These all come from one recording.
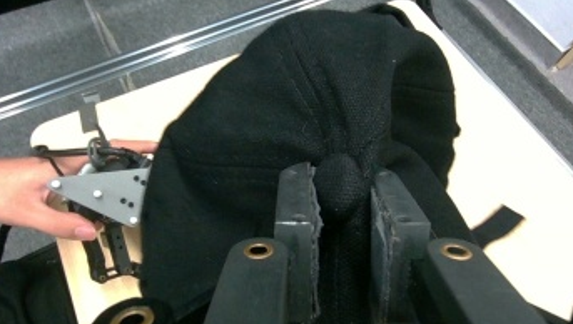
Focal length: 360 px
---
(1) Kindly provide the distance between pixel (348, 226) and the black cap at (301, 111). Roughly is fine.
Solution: 4 centimeters
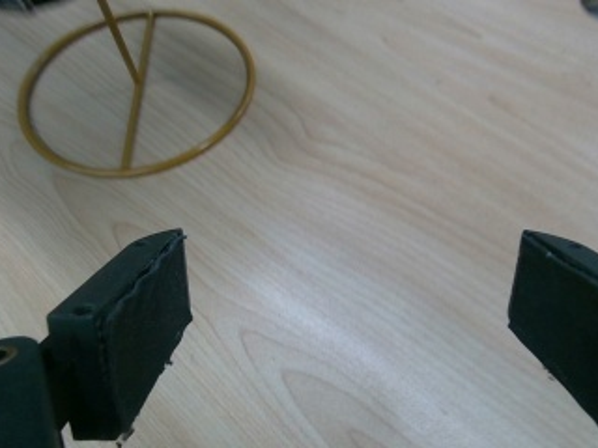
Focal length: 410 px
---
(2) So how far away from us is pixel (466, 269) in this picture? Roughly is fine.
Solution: 21 centimeters
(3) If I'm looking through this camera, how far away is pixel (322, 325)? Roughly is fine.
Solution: 20 centimeters
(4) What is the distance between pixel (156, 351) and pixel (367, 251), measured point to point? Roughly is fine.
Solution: 15 centimeters
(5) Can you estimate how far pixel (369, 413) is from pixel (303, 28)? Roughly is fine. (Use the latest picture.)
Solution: 27 centimeters
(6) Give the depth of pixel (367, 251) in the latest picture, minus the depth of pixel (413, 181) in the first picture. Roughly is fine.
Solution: 8 centimeters
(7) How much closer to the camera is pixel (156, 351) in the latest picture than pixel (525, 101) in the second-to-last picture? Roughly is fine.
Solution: 120 centimeters
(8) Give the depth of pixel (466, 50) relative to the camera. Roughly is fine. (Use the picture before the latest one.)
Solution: 139 centimeters
